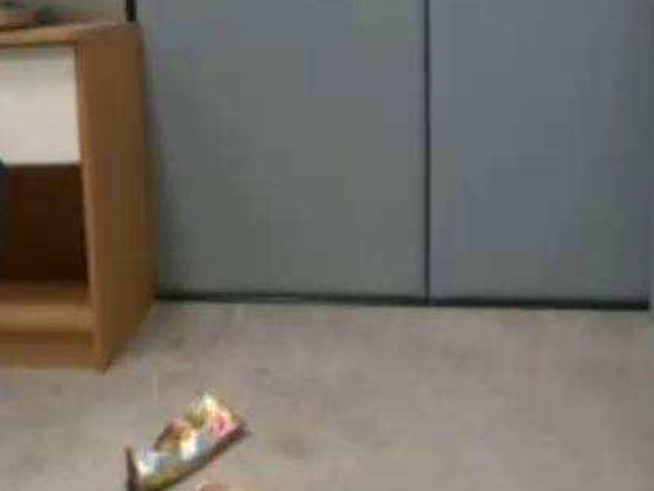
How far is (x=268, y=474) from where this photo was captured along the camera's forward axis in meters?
1.007

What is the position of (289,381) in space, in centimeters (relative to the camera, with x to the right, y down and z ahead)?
(-6.2, 16.2, 124.8)

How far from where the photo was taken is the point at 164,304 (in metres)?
1.576

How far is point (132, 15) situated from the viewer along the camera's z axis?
1.492 m

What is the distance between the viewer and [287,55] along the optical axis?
147.6cm

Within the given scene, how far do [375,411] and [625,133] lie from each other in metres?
0.637

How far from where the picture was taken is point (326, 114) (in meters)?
1.490

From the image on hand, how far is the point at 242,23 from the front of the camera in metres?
1.473

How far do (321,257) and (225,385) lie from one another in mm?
371

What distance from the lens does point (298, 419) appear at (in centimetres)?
113.8

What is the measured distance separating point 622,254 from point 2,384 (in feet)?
3.637

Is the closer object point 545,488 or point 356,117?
point 545,488

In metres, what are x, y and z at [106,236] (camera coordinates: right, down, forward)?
(-0.377, -0.010, 1.313)

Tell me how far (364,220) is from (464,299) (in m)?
0.222

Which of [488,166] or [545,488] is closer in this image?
[545,488]

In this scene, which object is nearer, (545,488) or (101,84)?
(545,488)

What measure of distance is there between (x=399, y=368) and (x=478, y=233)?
319 mm

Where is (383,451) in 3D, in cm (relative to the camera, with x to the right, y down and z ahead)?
(7.3, 20.5, 105.2)

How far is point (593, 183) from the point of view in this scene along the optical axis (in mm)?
1459

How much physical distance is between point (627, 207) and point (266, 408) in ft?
2.419

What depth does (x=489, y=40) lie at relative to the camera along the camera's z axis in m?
1.432
